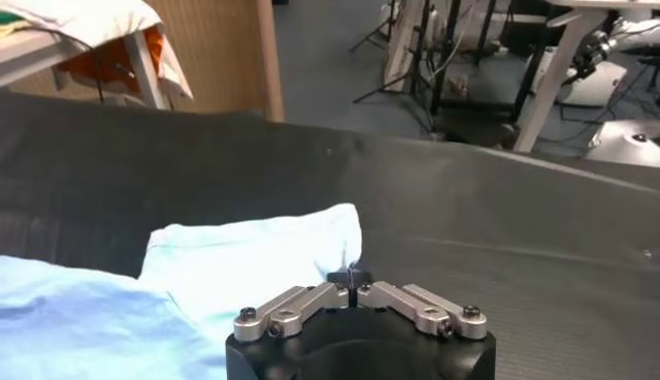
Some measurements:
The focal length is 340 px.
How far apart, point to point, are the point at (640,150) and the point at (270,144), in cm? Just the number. 163.5
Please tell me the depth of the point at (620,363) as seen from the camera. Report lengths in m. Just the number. 0.204
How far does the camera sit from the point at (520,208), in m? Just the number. 0.304
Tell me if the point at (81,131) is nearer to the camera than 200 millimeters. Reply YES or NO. NO
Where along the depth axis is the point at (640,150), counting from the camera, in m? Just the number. 1.349
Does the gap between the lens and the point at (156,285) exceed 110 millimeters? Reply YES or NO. YES
